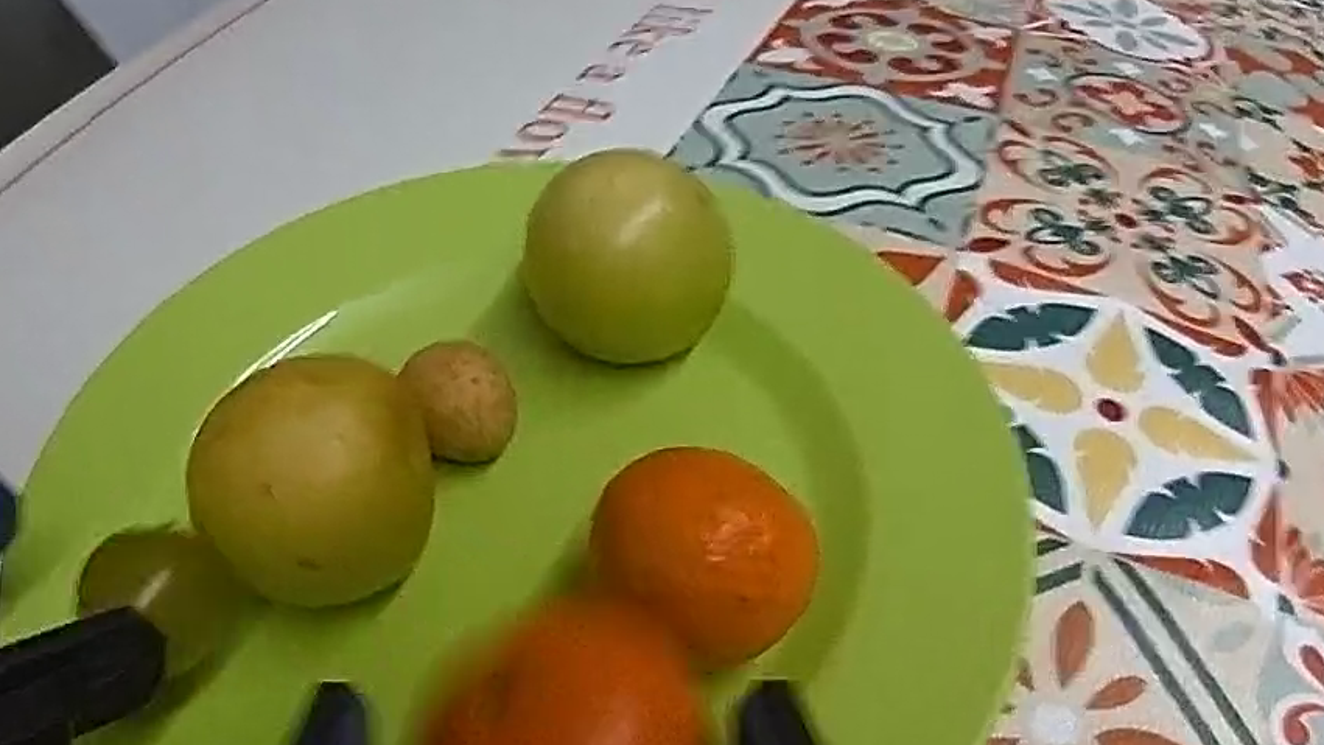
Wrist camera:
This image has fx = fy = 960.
Express, in the camera's frame, the shift needed to bring the big yellowish round fruit seen at (x=308, y=481) to the location of the smooth pale-green apple seen at (x=629, y=255): left/right, up/down, forward/back.
(1) right by 59 millimeters, down by 47 millimeters, forward by 41 millimeters (2) left by 59 millimeters, up by 47 millimeters, forward by 41 millimeters (3) left by 59 millimeters, down by 47 millimeters, forward by 41 millimeters (4) right by 59 millimeters, up by 47 millimeters, forward by 41 millimeters
Answer:
4
The smooth pale-green apple wider than 30 millimeters?
(1) Yes (2) No
Answer:
1
